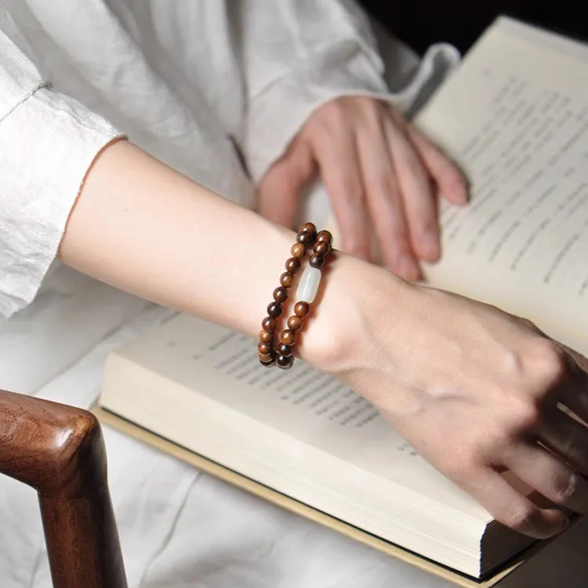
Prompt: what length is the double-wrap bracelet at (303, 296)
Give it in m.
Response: 0.061 m

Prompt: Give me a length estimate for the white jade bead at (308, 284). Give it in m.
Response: 0.015 m

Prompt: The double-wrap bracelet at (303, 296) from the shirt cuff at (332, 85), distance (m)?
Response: 0.257 m

